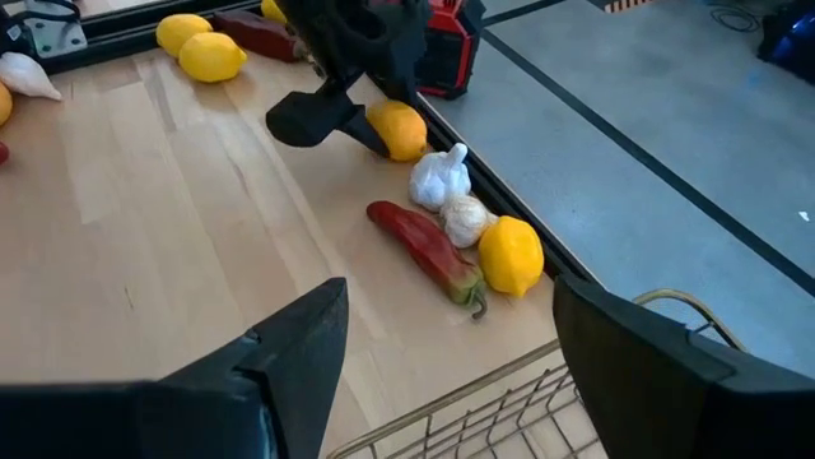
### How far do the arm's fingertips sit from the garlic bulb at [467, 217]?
25.6 cm

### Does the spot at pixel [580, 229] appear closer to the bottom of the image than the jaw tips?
no

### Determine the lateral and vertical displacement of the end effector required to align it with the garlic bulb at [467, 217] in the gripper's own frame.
right by 4.2 cm, then down by 6.3 cm

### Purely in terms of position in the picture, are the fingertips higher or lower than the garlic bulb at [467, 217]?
lower

